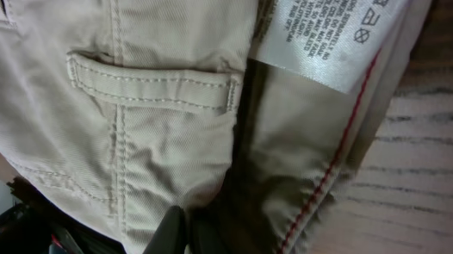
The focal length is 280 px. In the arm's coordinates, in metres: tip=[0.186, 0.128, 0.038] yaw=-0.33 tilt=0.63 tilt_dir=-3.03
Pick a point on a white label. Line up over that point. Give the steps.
White label: at (331, 5)
Spot straight below the gripper: (204, 197)
Error right in the image: about 0.019 m
Error up in the image: about 0.066 m
Image right, in the arm's axes = (cos(yaw), sin(yaw)) = (cos(-0.33), sin(-0.33)) = (0.946, -0.324)
Image up, in the arm's axes = (-sin(yaw), cos(yaw)) = (0.324, 0.946)
Move = error right * image right + error up * image up = 0.019 * (0.946, -0.324) + 0.066 * (0.324, 0.946) = (0.039, 0.056) m
New position = tip + move = (0.186, 0.128) + (0.039, 0.056) = (0.225, 0.184) m
Length of the move = sqrt(0.039^2 + 0.056^2) = 0.068 m
Lined up before the move (within 0.02 m)? 0.068 >= 0.02, so no
